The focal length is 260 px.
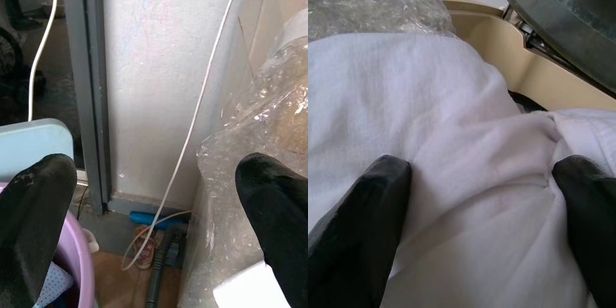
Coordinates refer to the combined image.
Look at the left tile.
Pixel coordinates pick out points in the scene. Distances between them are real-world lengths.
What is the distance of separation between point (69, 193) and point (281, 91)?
0.14 m

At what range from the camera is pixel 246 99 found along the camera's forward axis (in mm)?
191

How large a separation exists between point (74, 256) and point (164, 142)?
56.7 cm

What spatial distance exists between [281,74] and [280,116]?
2.7cm

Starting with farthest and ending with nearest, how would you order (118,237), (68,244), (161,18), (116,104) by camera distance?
(118,237)
(116,104)
(161,18)
(68,244)

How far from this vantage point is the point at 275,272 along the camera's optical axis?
8.0 cm

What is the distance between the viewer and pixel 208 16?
619 millimetres

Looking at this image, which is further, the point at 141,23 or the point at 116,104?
the point at 116,104

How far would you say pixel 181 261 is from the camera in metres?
0.92

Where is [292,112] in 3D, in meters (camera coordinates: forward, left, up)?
(0.167, -0.088, 0.026)

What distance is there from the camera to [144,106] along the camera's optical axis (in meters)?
0.79

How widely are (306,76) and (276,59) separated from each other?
2.6 cm

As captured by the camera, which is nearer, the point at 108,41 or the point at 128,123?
the point at 108,41

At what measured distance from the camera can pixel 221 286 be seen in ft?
0.82

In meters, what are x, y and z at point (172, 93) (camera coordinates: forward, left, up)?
(0.754, -0.055, 0.176)

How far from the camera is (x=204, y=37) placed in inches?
25.61

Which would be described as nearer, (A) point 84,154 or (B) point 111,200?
(A) point 84,154

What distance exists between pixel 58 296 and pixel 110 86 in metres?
0.58

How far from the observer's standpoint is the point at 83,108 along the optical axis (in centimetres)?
75.9

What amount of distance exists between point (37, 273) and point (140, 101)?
0.74 m

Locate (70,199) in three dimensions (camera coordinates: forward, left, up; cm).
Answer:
(10.0, 3.3, -1.8)

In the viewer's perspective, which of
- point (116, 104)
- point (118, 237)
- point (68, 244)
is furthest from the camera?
point (118, 237)

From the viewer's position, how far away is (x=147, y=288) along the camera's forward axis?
85.4 centimetres
